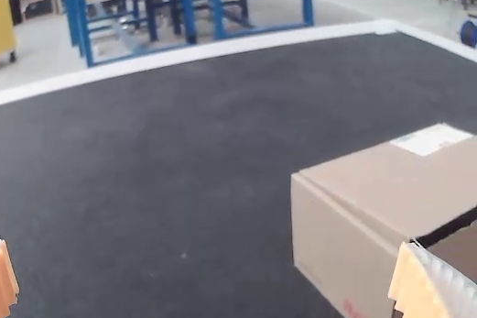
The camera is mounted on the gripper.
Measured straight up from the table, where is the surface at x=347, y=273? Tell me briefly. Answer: It's 48 mm up.
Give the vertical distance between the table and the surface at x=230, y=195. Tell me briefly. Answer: Its height is 0 mm.
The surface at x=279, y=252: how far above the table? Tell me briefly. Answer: It's 0 mm up.
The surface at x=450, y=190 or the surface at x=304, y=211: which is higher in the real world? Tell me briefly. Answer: The surface at x=450, y=190 is higher.
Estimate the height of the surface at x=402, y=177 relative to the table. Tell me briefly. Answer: Its height is 93 mm.
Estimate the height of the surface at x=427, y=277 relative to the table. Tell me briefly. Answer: Its height is 194 mm.
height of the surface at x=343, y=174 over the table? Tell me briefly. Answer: Its height is 92 mm.
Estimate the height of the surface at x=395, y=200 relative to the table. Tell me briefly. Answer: It's 95 mm up.
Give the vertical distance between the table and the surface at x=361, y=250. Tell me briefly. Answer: It's 77 mm up.
